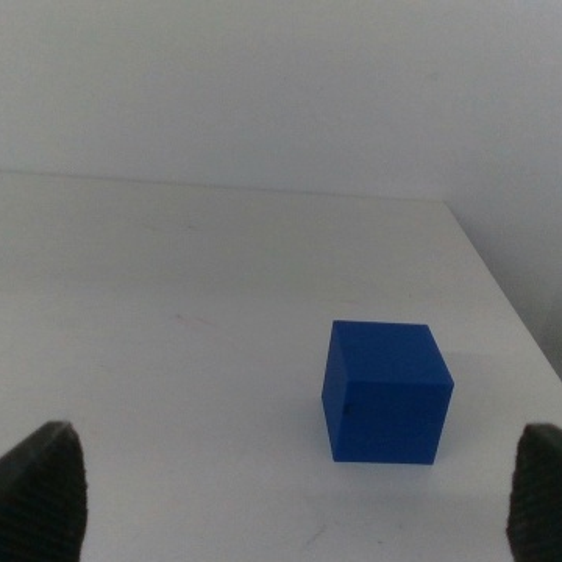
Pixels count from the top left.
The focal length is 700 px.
In gripper-forward terms, how far away is the deep-blue cube from the tips?
1. 18.5 cm 2. 8.8 cm 3. 38.9 cm

1

is the deep-blue cube left of the jaws
1. No 2. Yes

1

